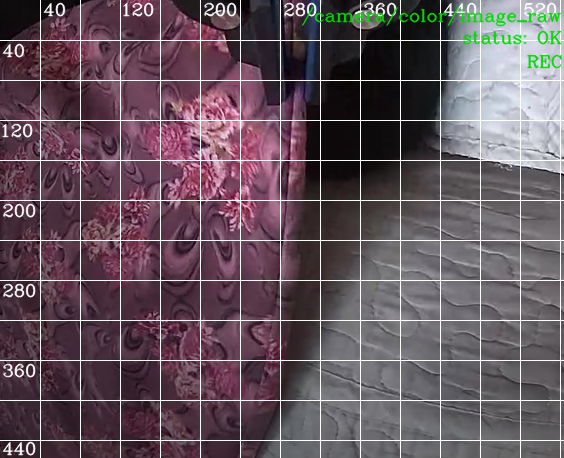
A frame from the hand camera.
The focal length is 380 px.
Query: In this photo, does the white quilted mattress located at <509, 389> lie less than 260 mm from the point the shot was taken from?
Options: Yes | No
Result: Yes
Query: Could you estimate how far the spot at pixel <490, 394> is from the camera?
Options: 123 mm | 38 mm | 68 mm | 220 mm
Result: 123 mm
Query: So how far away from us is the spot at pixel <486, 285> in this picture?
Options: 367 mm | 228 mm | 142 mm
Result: 142 mm
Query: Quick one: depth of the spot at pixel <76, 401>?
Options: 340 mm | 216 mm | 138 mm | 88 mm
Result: 216 mm
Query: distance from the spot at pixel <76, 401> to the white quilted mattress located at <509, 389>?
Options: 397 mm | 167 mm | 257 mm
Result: 257 mm
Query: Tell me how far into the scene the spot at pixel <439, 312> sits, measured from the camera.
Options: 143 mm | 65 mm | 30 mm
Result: 143 mm
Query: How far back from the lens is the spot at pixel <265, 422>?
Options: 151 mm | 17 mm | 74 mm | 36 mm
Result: 151 mm
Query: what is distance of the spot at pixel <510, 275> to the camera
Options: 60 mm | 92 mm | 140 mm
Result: 140 mm
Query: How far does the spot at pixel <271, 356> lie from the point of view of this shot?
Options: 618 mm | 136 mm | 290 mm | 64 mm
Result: 136 mm
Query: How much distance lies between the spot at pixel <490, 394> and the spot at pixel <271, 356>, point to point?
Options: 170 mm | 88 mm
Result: 88 mm
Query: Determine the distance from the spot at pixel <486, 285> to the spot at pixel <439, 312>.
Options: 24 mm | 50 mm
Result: 24 mm
